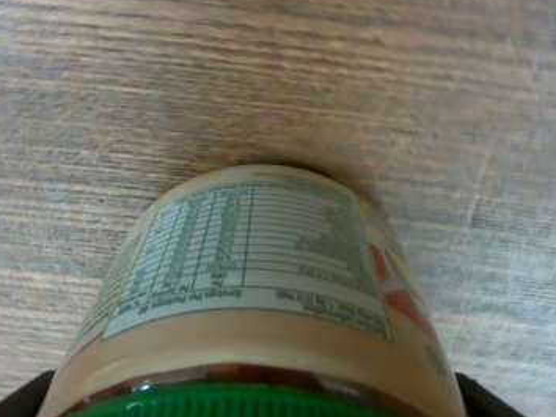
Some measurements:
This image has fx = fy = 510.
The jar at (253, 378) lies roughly 3.9 centimetres from the fingertips.
